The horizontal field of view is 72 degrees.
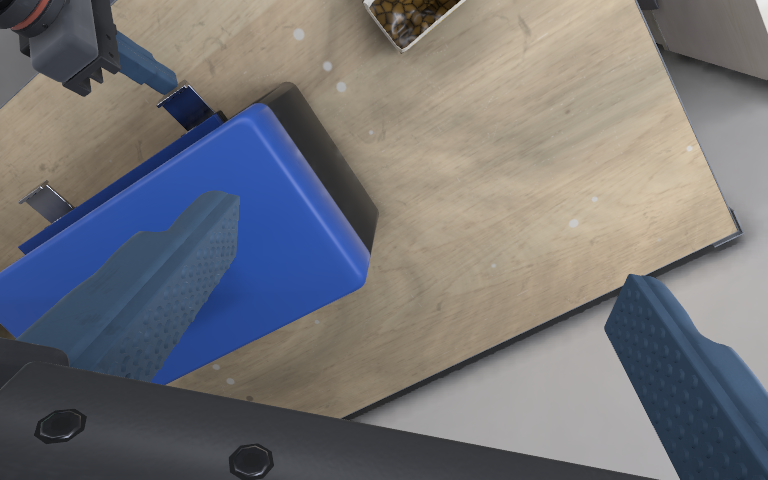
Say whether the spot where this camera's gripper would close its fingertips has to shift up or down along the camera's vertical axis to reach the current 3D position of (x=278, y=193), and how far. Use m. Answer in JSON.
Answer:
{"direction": "up", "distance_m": 0.051}

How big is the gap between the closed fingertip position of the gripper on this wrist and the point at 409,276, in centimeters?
58.6

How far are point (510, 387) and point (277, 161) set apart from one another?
0.452 meters

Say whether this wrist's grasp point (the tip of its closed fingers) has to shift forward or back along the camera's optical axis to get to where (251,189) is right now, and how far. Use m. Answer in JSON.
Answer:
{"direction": "forward", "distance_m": 0.347}

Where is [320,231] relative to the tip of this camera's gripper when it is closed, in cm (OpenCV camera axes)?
(-7.5, -1.5, 36.1)

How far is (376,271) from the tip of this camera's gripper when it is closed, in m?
0.586

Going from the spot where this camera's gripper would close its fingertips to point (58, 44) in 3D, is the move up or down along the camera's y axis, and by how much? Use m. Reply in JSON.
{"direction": "up", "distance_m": 0.157}

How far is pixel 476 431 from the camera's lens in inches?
27.27

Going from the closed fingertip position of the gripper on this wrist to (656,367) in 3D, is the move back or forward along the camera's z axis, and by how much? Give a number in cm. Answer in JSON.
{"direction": "back", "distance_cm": 2.7}

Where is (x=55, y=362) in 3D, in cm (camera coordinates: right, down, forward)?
(-4.8, 1.8, 7.7)

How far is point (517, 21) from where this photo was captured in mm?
580

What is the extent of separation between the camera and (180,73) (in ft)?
2.075

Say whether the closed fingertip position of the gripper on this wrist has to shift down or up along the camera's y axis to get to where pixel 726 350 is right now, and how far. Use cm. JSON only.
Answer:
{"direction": "down", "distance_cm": 1.8}

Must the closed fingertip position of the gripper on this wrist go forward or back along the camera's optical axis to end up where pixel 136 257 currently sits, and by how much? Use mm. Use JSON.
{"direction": "back", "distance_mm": 43}

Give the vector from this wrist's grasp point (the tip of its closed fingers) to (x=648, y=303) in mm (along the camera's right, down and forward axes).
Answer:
(55, 9, -17)

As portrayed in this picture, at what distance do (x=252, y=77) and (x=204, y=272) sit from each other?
0.553 meters

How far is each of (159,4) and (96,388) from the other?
64.8 centimetres

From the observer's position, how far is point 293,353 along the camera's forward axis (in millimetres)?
812

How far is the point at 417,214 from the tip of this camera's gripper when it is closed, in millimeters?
543

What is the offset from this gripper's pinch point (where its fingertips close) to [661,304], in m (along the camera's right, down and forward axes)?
(0.058, 0.010, -0.017)
